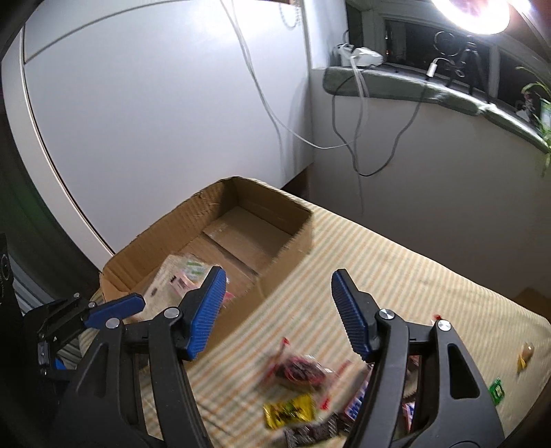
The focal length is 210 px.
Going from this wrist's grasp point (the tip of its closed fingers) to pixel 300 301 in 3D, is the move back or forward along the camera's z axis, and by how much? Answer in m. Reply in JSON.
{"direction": "forward", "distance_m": 0.102}

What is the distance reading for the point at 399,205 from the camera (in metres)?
0.56

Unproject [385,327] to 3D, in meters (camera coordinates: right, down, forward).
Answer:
(0.040, 0.041, 0.064)

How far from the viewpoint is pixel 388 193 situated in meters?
0.57

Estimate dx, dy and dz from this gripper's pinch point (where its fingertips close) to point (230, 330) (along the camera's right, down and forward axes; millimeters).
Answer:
(-51, 85, 73)

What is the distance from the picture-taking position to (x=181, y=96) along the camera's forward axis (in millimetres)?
282

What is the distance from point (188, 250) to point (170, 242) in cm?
3.0

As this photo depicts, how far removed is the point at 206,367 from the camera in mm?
177

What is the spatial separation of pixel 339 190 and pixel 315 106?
11.30 inches

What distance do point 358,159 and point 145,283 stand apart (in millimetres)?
594

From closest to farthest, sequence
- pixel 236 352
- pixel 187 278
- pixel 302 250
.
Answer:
pixel 236 352, pixel 187 278, pixel 302 250

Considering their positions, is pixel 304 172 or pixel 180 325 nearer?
pixel 180 325

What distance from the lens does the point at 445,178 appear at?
415 millimetres

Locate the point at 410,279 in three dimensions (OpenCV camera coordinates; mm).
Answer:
(170, 78, 224)

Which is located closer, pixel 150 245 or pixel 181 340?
pixel 181 340

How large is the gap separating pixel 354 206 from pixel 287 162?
0.909ft

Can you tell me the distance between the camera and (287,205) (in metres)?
0.28

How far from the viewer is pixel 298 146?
1.970ft

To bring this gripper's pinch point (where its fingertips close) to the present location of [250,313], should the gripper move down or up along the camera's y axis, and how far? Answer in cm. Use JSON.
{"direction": "down", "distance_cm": 7.2}

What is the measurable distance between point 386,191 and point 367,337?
596 millimetres

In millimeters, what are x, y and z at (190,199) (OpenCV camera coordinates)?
(-130, -28, 298)

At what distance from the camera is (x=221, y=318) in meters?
0.17

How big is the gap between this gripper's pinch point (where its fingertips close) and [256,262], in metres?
0.15

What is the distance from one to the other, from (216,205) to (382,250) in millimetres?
260

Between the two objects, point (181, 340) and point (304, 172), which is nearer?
point (181, 340)

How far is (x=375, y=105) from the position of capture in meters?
0.44

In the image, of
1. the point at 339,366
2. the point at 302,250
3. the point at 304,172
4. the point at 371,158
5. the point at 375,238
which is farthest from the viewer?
the point at 304,172
